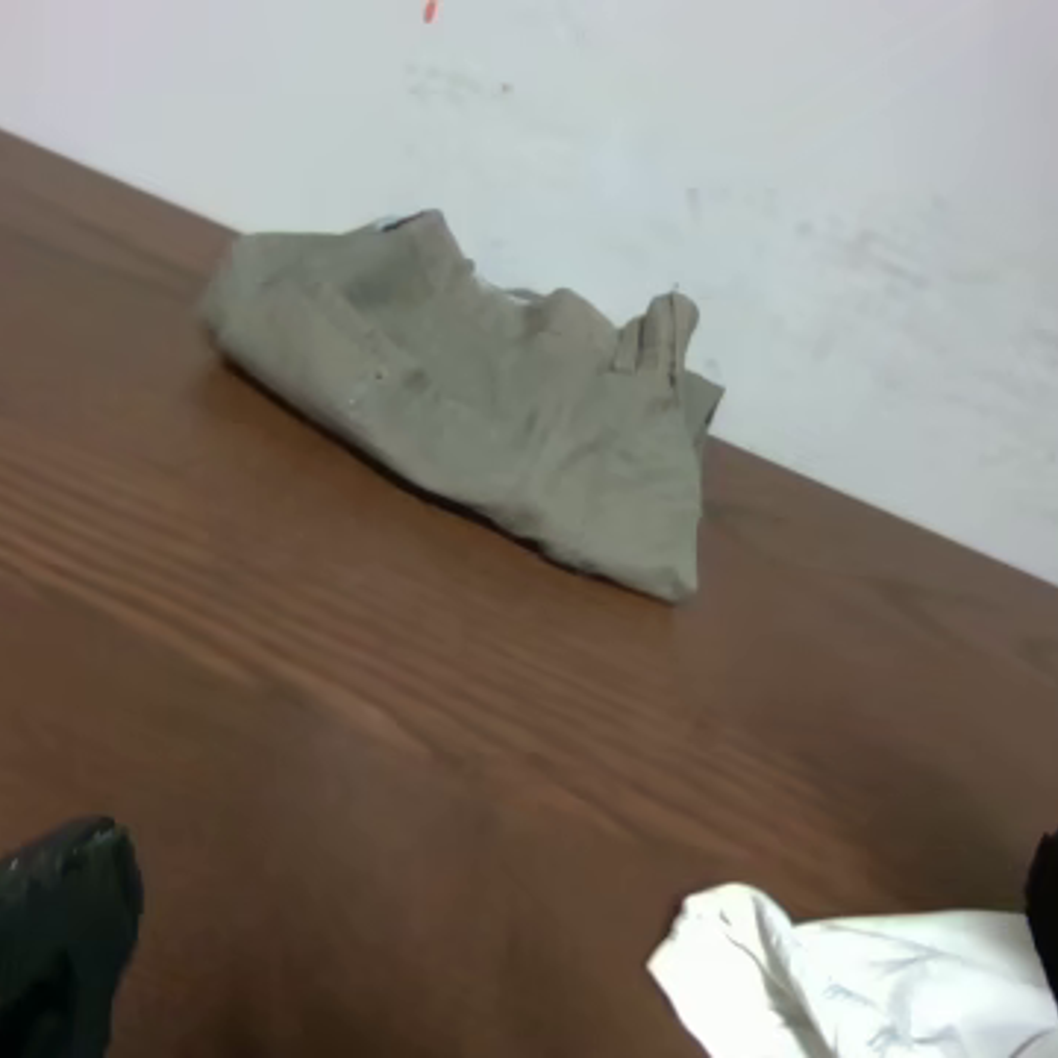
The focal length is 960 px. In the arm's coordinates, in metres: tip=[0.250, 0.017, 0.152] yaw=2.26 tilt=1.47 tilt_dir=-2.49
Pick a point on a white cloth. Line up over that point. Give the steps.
White cloth: pixel (889, 985)
Going straight down, the gripper lands: below the image
Error right in the image ≈ 0.171 m
Error up in the image ≈ 0.122 m
Image right, in the arm's axes = (cos(yaw), sin(yaw)) = (cos(2.26), sin(2.26)) = (-0.636, 0.772)
Image up, in the arm's axes = (-sin(yaw), cos(yaw)) = (-0.772, -0.636)
Move = error right · image right + error up · image up = 0.171 · (-0.636, 0.772) + 0.122 · (-0.772, -0.636) = (-0.203, 0.054) m
New position = tip + move = (0.250, 0.017) + (-0.203, 0.054) = (0.047, 0.071) m
Distance to move = √((-0.203)² + 0.054²) = 0.210 m
Lined up already (within 0.02 m)? 0.210 ≥ 0.02, so no
